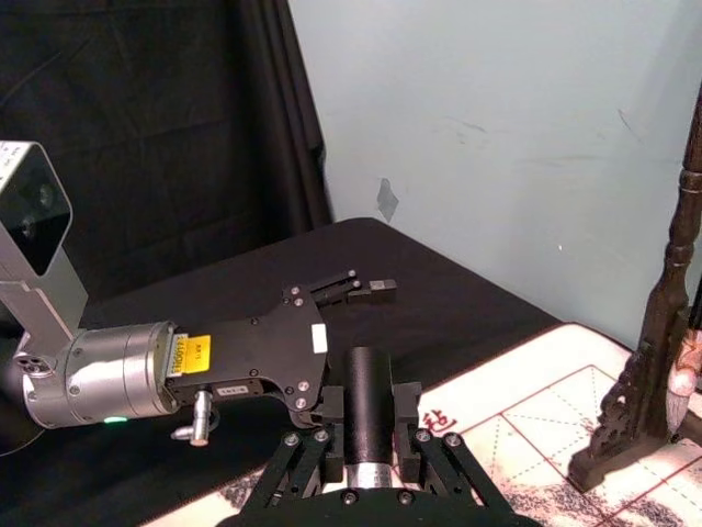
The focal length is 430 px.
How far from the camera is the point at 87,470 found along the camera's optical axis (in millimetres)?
371

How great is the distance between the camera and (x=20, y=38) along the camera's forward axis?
0.612 meters

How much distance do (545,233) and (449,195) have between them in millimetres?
152

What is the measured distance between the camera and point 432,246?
629 millimetres

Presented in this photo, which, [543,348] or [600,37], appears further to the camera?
[543,348]

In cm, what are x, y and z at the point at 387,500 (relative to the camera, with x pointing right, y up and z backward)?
(1.0, -6.0, -10.9)

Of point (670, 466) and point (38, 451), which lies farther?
point (38, 451)

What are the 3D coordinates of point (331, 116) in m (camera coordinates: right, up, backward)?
(-0.031, 0.268, -0.787)

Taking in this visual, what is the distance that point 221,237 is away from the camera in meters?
0.875

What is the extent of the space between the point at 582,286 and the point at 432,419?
197 mm

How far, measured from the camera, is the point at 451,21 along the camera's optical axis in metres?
0.449

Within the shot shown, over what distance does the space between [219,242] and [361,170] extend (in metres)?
0.330

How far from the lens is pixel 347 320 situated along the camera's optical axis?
0.501m

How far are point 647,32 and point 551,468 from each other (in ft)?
1.016

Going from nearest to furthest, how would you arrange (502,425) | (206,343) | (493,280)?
(206,343)
(502,425)
(493,280)

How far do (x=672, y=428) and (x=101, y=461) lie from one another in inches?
17.01

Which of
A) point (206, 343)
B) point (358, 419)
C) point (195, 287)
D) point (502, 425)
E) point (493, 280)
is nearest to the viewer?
point (358, 419)

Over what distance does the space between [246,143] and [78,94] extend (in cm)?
28.7

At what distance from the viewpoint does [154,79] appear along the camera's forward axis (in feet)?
2.379

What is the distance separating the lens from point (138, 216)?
771mm

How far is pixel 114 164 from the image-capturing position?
726mm

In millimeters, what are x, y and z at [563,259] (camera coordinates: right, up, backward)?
(211, 4, -423)

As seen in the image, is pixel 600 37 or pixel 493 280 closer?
pixel 600 37
